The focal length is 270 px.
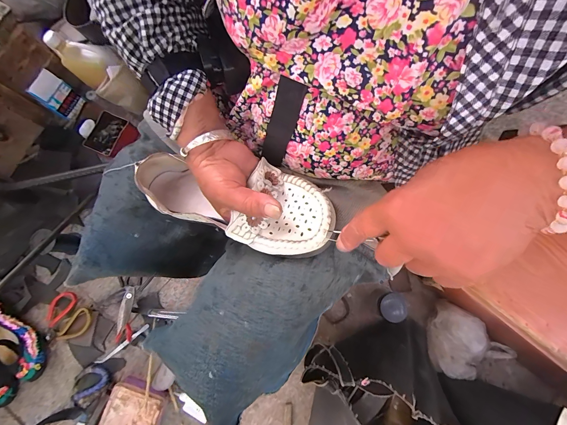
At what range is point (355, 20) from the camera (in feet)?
0.586

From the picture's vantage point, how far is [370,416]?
1.798 feet

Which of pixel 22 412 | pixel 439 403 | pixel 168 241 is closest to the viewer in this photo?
pixel 168 241

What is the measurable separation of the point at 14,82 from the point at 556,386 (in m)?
1.347

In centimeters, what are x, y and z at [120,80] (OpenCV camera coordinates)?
(-36.1, -29.2, 59.6)

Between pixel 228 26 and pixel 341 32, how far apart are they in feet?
0.302

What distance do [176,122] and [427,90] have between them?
0.214m

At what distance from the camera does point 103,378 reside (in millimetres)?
637

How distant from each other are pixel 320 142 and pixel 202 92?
0.404 ft

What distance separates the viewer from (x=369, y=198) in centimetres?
29.0

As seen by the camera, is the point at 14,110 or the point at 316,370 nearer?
the point at 316,370

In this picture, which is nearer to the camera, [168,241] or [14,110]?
[168,241]

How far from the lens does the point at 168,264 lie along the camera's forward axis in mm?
420

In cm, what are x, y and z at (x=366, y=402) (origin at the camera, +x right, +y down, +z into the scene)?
(17.5, 40.1, 57.0)

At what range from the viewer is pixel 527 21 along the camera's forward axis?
140 mm

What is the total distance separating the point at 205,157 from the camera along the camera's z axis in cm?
26.3

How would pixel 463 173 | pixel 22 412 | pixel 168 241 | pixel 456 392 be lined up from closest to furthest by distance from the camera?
pixel 463 173 → pixel 168 241 → pixel 456 392 → pixel 22 412

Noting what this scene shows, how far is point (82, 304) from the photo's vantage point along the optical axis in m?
0.652

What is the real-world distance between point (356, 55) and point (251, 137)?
0.486ft

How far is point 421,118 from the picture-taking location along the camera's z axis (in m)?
0.204

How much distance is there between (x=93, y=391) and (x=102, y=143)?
591 mm

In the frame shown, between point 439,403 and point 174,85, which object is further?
point 439,403

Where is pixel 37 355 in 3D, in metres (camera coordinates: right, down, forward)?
(-0.586, 0.340, 0.641)
